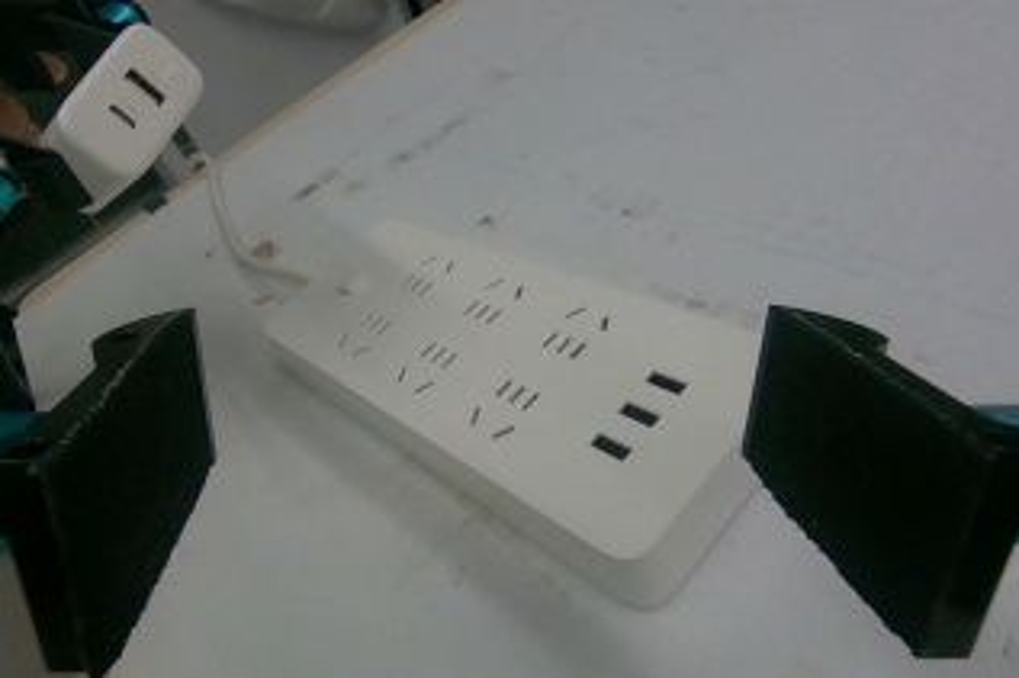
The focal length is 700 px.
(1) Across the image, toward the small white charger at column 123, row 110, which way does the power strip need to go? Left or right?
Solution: left
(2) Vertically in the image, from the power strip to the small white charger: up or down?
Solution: up
